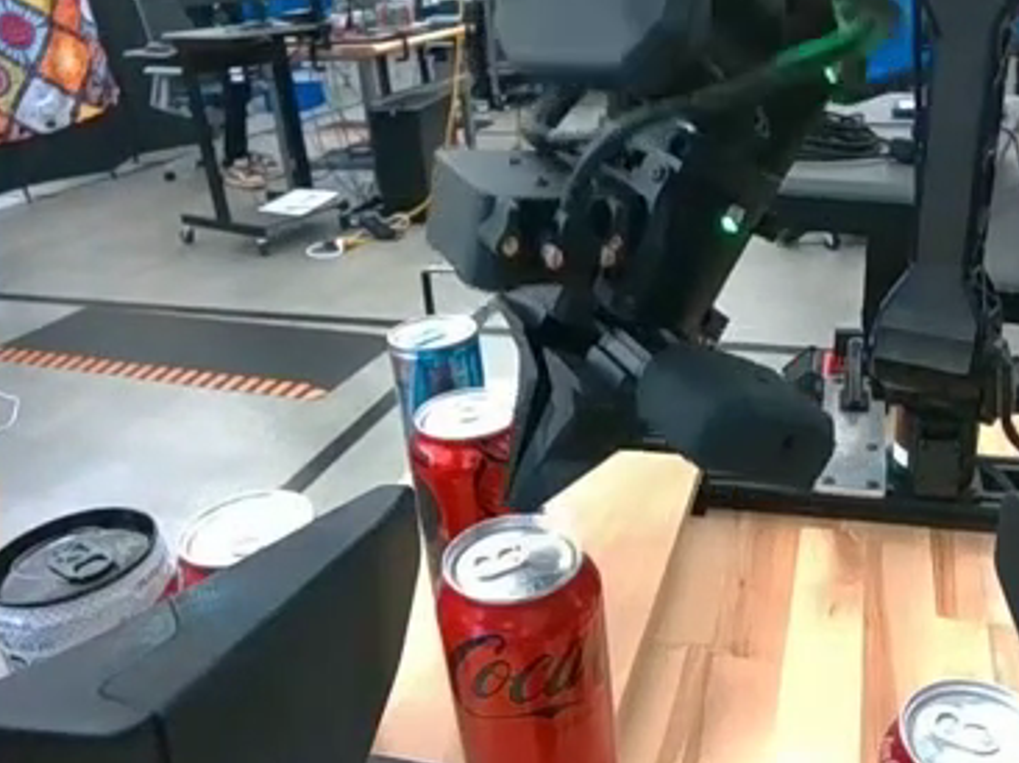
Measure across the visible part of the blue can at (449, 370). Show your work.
Real span ≈ 4.7 cm
Endpoints: (397, 381), (479, 364)
Apparent span = √((479 − 397)² + (381 − 364)²) = 84 px
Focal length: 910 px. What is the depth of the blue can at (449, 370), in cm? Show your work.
Distance = focal length × real span ÷ apparent span = 910 × 4.7 ÷ 84 = 50.9 cm
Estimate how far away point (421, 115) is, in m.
4.382
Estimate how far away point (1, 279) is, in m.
3.962
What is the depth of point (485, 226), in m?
0.272
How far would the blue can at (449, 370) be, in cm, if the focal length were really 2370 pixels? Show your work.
Distance = focal length × real span ÷ apparent span = 2370 × 4.7 ÷ 84 = 132.6 cm
